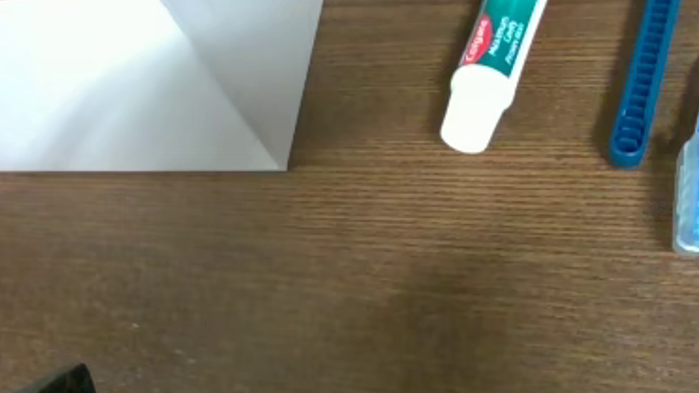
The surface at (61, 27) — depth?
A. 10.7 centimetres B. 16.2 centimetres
B.
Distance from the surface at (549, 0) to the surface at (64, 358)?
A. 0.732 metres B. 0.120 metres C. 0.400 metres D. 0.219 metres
D.
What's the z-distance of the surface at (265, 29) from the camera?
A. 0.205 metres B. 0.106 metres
A.
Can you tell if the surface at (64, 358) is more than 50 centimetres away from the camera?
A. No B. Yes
A.
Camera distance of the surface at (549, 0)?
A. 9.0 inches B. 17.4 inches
A.
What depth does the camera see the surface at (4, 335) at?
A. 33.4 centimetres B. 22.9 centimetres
B.
